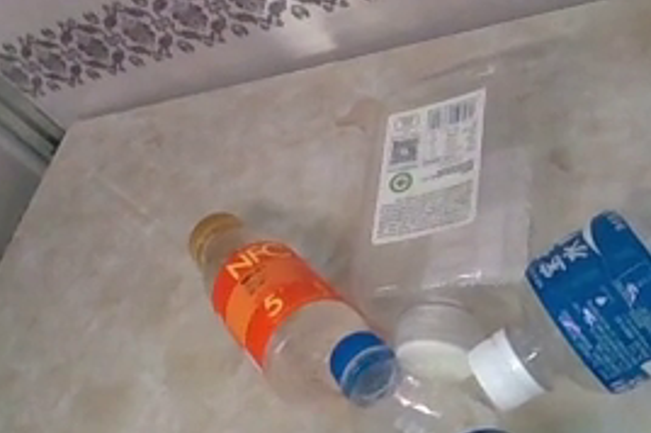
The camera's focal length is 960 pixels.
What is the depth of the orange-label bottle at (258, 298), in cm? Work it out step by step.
True size ≈ 5.3 cm
Edges: (227, 325), (303, 261)
Apparent size = √((303 - 227)² + (325 - 261)²) = 99 px
Distance = focal length × true size / apparent size = 960 × 5.3 / 99 = 51.4 cm
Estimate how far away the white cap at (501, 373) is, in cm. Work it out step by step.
True size ≈ 2.8 cm
Edges: (482, 344), (521, 402)
Apparent size = √((521 - 482)² + (402 - 344)²) = 70 px
Distance = focal length × true size / apparent size = 960 × 2.8 / 70 = 38.4 cm
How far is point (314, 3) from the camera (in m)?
0.679
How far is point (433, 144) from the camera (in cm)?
50.0
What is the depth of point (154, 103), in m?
0.853
